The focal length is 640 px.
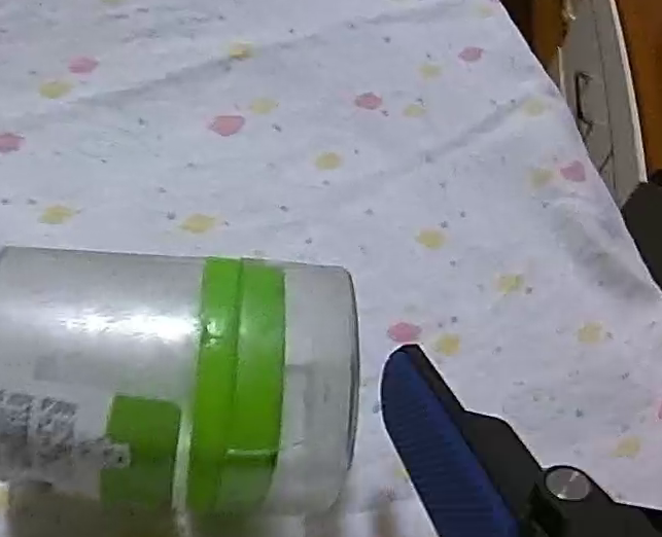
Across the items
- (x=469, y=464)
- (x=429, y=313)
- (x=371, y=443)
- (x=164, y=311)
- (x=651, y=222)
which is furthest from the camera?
(x=651, y=222)

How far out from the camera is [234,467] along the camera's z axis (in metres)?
0.103

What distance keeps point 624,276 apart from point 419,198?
0.252 feet

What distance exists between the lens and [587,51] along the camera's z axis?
0.831 meters

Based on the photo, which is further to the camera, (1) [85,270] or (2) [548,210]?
(2) [548,210]

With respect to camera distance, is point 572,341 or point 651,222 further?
point 651,222

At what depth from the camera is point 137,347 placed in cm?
10.4

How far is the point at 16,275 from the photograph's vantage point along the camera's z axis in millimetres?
108

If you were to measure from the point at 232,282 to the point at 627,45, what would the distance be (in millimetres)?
726

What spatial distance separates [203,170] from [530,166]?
11.2 cm

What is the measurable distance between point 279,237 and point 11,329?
0.092 m

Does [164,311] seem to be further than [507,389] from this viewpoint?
No

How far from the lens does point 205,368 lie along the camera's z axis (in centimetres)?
10.4

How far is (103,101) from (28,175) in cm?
3.7

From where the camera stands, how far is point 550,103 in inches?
8.99

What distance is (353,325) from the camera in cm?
11.8

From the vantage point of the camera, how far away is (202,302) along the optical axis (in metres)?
0.111

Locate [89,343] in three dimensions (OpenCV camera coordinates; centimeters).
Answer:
(-4.1, 1.4, 10.3)

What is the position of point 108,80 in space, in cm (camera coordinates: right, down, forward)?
(-7.3, -6.3, 19.6)

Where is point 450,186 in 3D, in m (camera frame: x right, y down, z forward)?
(0.039, -0.025, 0.203)

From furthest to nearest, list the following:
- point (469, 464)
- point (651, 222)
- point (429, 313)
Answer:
point (651, 222) → point (429, 313) → point (469, 464)

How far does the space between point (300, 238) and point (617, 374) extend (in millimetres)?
107

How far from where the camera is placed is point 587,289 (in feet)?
0.634
